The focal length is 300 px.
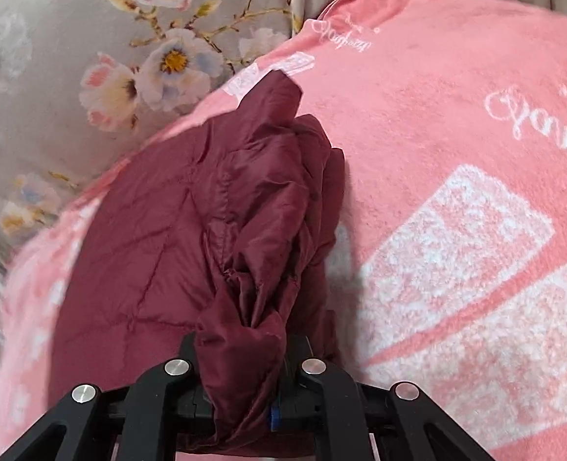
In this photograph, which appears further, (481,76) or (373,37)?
(373,37)

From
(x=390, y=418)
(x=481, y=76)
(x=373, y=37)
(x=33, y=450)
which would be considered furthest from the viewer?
(x=373, y=37)

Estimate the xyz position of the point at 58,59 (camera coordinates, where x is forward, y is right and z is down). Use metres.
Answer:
(0.477, -0.511, -0.410)

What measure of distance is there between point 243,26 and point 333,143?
54.0cm

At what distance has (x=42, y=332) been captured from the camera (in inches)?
17.81

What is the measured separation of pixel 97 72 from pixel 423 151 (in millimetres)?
706

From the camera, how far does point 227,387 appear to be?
0.070 metres

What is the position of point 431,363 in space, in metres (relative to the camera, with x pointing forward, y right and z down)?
(0.128, 0.076, 0.065)

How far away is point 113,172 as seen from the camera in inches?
29.73

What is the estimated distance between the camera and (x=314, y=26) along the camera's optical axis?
0.598 metres

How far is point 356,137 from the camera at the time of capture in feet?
0.936

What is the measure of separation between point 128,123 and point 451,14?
0.776 metres

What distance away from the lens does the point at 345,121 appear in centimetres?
31.7

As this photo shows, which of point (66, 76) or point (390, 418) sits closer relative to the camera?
point (390, 418)

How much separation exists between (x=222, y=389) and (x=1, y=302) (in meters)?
1.111

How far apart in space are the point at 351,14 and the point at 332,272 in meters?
0.657

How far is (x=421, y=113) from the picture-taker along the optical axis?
254mm

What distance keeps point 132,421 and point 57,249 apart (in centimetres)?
87.9

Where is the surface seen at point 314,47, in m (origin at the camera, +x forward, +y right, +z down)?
(0.604, 0.084, -0.418)

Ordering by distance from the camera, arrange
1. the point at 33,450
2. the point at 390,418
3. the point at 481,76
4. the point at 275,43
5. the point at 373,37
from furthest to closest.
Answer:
the point at 275,43, the point at 373,37, the point at 481,76, the point at 390,418, the point at 33,450

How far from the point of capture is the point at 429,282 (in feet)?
0.517

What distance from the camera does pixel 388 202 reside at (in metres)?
0.212

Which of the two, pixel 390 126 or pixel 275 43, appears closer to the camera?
pixel 390 126
